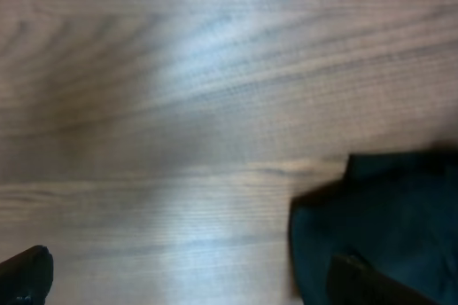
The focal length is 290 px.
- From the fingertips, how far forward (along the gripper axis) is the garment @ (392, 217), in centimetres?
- 12.9 cm.
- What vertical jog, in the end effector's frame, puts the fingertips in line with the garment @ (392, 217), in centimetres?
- Down: 8.1 cm.
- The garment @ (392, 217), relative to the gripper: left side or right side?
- Right.
